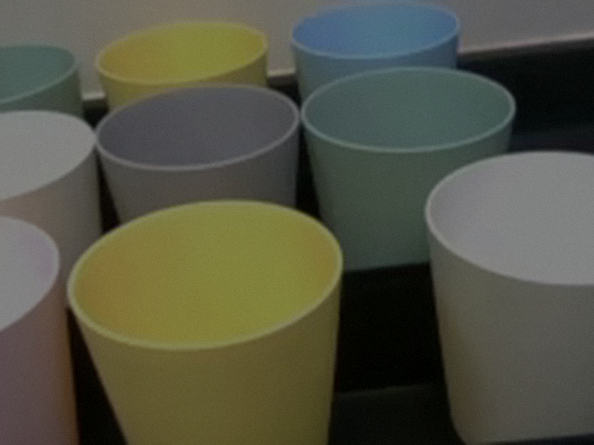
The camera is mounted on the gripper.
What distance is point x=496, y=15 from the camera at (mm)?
502 mm
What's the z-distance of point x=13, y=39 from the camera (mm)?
469 mm
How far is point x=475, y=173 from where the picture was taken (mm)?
296 mm
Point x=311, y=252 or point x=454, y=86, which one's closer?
point x=311, y=252
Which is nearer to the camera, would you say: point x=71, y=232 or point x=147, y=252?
point x=147, y=252
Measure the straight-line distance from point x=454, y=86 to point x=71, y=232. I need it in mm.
156 mm
